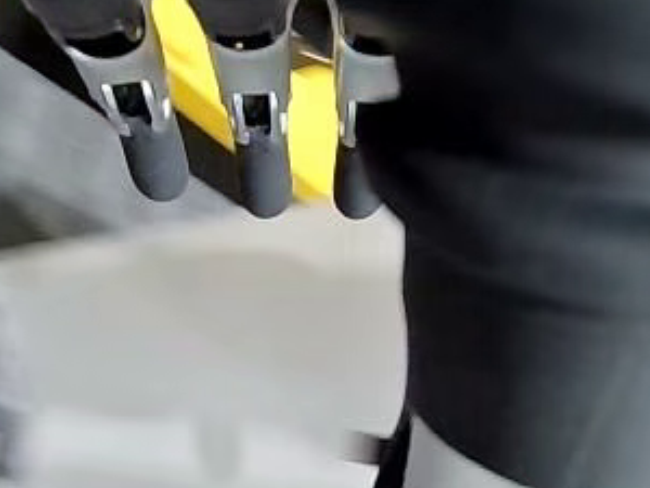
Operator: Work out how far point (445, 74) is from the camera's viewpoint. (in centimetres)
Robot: 6.5 centimetres.
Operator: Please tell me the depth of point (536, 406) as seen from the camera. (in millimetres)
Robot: 71 millimetres.
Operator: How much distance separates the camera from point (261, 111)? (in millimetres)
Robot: 155 millimetres.
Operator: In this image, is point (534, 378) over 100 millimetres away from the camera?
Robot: Nope.
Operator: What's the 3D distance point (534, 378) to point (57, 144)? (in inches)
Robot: 29.9 inches.
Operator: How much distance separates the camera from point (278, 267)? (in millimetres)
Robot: 326 millimetres.
